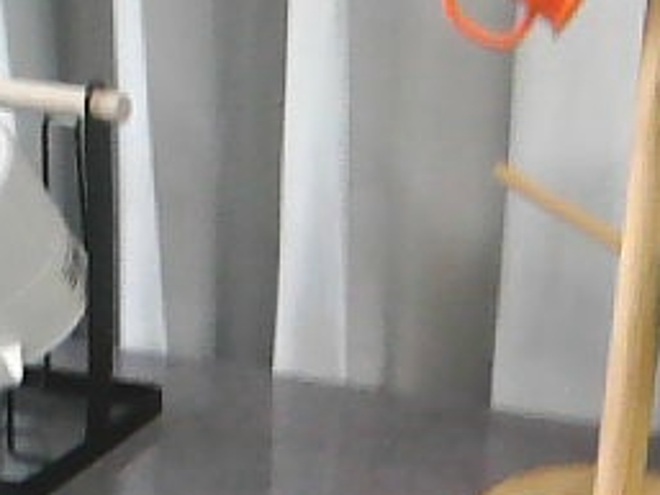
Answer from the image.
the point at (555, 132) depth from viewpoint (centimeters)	68.8
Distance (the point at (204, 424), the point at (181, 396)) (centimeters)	4.1
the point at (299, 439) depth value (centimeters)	67.5
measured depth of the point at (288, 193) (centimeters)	75.3
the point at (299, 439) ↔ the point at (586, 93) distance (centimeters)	24.0
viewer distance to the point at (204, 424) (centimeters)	69.5
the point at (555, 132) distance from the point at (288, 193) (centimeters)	16.4
